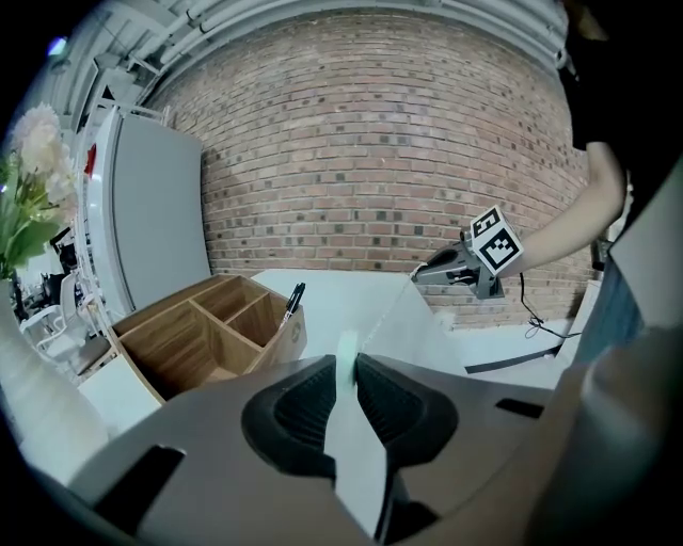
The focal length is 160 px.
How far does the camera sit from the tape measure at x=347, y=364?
Roughly 10.1 cm.

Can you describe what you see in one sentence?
A wooden divided organizer box sits on a white table in front of a brick wall, with a vase of flowers on the left and a person's arm with a marker-tagged gripper on the right.

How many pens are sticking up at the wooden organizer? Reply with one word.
One

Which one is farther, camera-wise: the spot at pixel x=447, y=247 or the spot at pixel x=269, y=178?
The spot at pixel x=269, y=178.

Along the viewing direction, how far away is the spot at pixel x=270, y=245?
Roughly 79.7 cm.

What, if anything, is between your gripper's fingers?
You are holding a pale, whitish object between your black fingertips.

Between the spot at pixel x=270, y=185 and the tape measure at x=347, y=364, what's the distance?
Roughly 86.4 cm.

